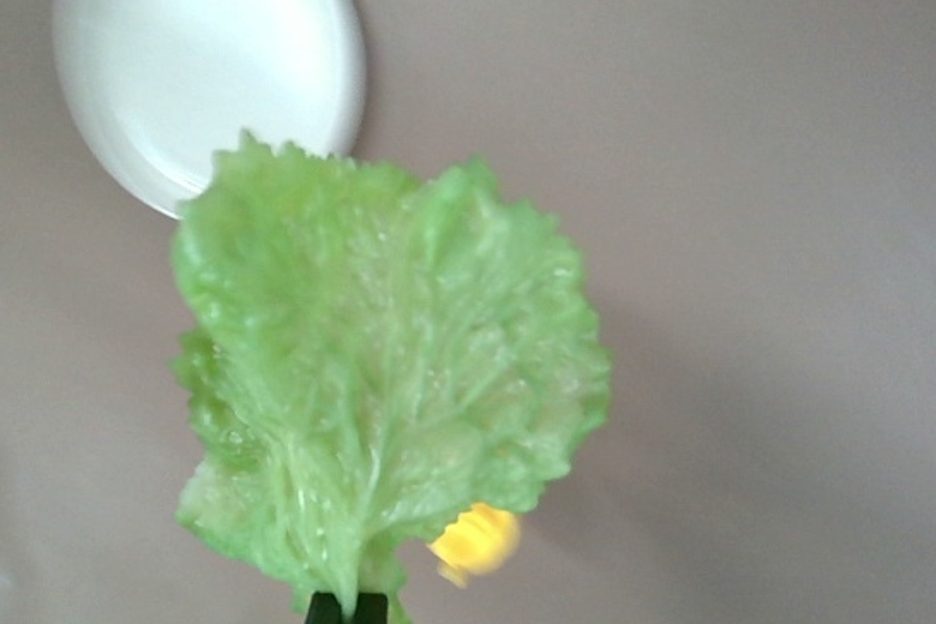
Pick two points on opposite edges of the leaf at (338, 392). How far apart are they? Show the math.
Physical span ≈ 13.1 cm
Opposite edges: (228, 554), (489, 173)
Span in pixels = sqrt((489 - 228)^2 + (554 - 173)^2) = 462 px
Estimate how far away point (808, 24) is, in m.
0.342
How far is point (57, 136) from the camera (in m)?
0.472
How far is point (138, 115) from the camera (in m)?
0.445
